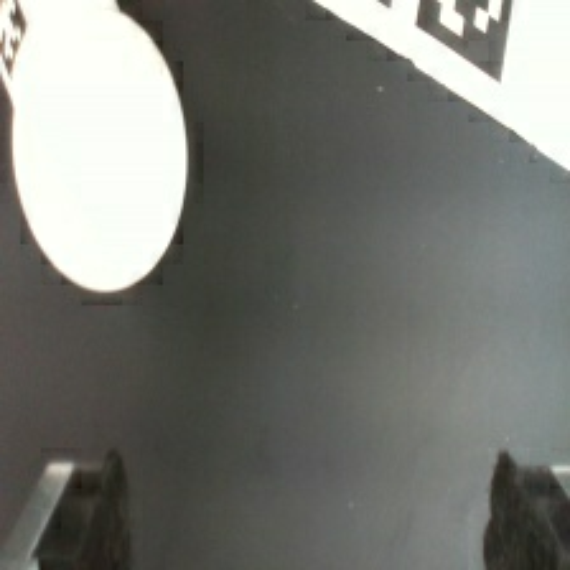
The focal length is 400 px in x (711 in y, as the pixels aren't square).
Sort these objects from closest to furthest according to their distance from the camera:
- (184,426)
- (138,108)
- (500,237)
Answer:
(138,108), (184,426), (500,237)

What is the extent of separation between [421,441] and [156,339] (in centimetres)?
12.8

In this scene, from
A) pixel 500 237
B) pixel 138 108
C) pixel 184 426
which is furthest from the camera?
pixel 500 237

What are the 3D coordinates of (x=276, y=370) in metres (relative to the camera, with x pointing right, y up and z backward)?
(-0.006, -0.024, -0.190)

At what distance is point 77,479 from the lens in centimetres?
7.4

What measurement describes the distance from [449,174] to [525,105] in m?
0.047

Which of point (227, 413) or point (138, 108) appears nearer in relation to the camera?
point (138, 108)

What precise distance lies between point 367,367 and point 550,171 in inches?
4.48

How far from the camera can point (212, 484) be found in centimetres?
18.4

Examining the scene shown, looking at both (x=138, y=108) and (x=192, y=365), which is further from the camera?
(x=192, y=365)

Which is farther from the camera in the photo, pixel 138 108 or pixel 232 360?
pixel 232 360

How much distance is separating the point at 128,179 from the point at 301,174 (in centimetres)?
8.6

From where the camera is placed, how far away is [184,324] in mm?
186

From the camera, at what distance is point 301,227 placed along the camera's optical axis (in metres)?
0.194

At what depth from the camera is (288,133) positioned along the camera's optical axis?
0.643 ft

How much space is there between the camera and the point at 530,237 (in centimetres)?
20.7

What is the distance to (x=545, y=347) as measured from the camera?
0.204 metres

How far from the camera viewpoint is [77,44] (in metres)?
0.131

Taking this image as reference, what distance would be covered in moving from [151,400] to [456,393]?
146 millimetres

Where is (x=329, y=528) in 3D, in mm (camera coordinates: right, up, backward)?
(19, -65, -188)

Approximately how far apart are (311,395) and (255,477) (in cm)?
3.4

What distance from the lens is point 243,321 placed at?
7.45 inches

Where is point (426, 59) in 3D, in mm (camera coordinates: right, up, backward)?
(70, 63, -205)
